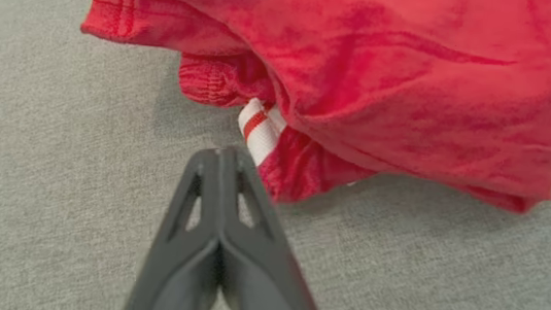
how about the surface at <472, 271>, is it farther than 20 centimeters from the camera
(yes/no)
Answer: No.
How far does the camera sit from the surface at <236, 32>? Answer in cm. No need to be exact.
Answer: 15
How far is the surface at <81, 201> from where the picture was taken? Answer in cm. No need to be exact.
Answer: 21
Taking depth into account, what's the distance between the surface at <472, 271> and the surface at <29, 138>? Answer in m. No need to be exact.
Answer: 0.19
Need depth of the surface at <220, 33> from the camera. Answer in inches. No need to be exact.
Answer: 7
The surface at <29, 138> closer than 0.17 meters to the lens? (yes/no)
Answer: No.
